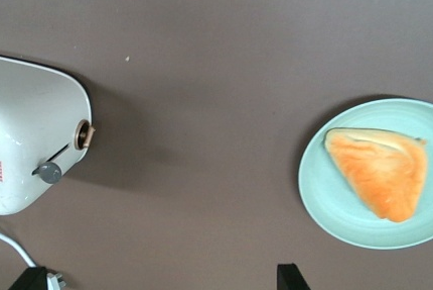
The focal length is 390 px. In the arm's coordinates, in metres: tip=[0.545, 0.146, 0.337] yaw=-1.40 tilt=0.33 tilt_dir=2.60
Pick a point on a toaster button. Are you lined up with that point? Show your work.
Toaster button: at (50, 174)
Where the gripper would land: (245, 69)
Error right in the image ~ -0.182 m
Error up in the image ~ -0.078 m
Image right, in the arm's axes = (cos(yaw), sin(yaw)) = (cos(-1.40), sin(-1.40)) = (0.170, -0.985)
Image up, in the arm's axes = (-sin(yaw), cos(yaw)) = (0.985, 0.170)
Move = error right * image right + error up * image up = -0.182 * (0.170, -0.985) + (-0.078) * (0.985, 0.170) = (-0.108, 0.166) m
New position = tip + move = (0.545, 0.146) + (-0.108, 0.166) = (0.437, 0.312) m
Length of the move = sqrt((-0.108)**2 + 0.166**2) = 0.198 m
Lined up (within 0.02 m)? 0.198 >= 0.02, so no
